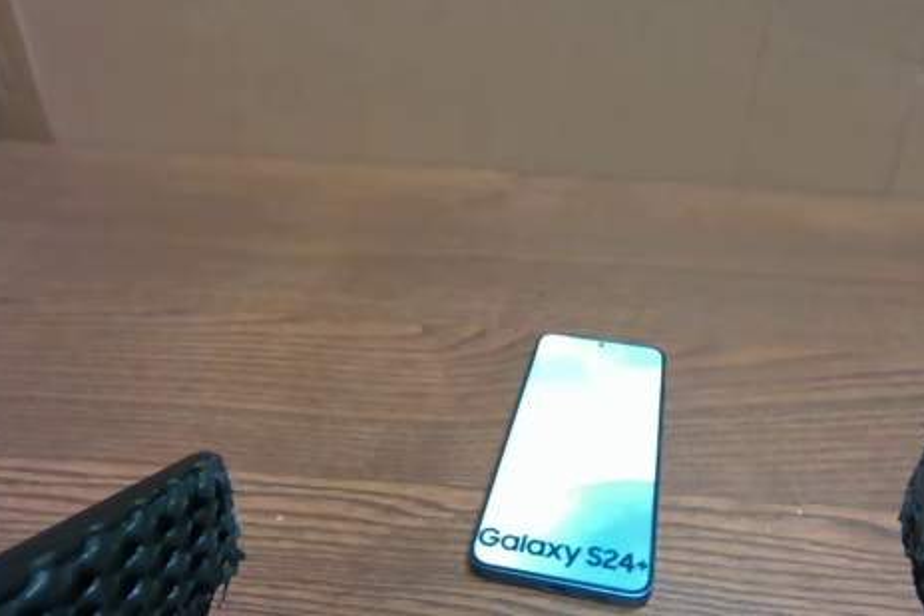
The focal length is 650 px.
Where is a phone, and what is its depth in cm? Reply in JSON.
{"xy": [564, 533], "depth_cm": 27.1}
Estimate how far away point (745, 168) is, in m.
0.608
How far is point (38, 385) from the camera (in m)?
0.342
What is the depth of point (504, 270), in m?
0.465
